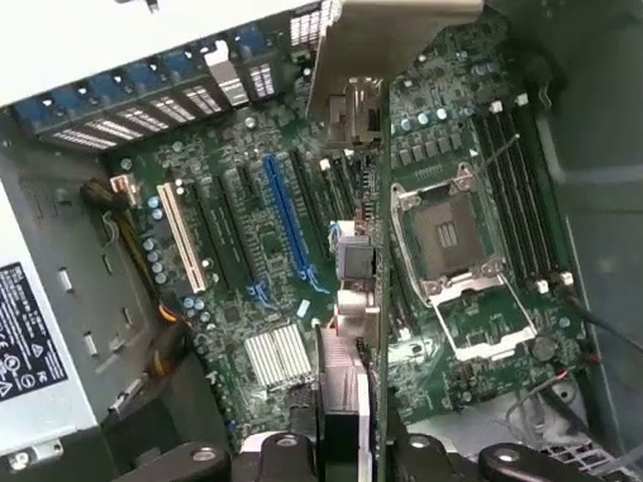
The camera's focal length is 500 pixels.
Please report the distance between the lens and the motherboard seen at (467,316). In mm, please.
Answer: ~405 millimeters
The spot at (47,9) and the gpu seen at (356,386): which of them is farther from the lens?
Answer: the spot at (47,9)
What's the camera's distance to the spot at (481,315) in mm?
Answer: ~406 millimeters
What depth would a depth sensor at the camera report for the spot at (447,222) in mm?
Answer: ~397 millimeters
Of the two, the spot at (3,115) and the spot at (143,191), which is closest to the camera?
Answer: the spot at (3,115)
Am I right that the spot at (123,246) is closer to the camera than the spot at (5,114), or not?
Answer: no
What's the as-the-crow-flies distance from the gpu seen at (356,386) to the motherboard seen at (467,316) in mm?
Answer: ~300 millimeters
